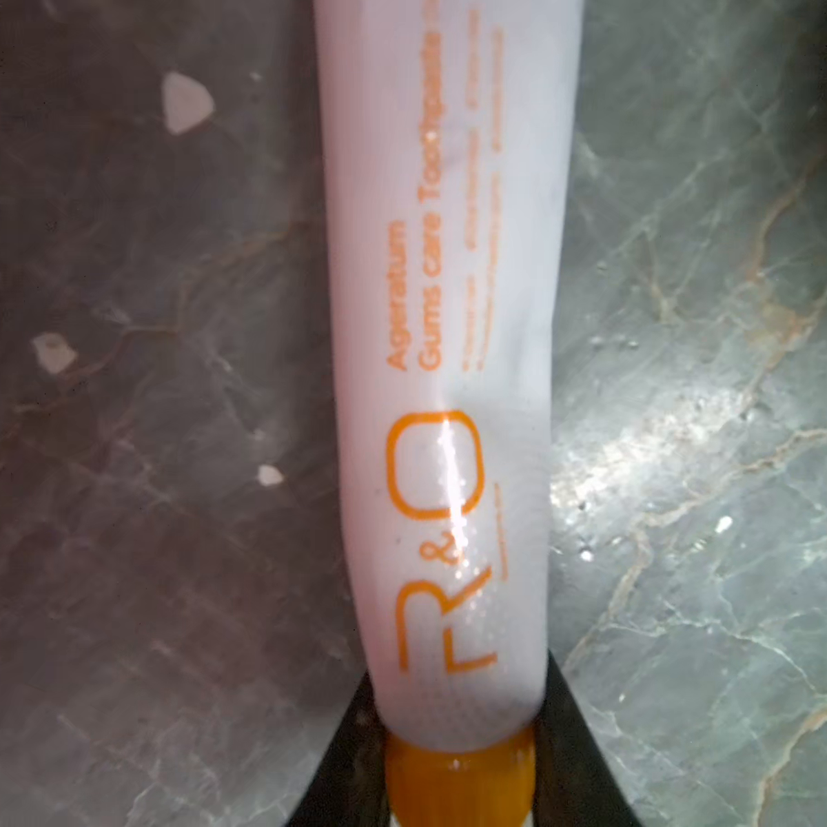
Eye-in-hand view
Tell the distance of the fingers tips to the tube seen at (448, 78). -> approx 9.8 cm
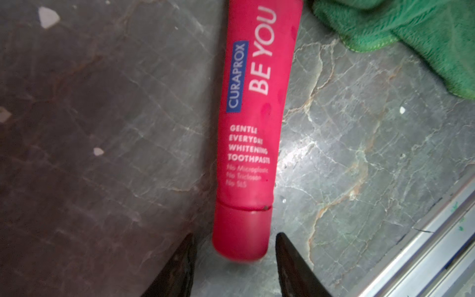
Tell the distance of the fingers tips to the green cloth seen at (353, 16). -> approx 13.7 cm
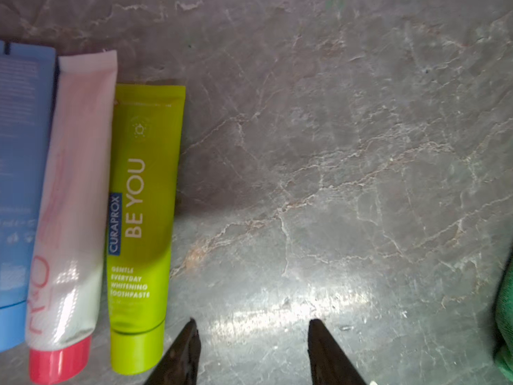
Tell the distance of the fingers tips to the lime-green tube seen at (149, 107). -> approx 12.0 cm
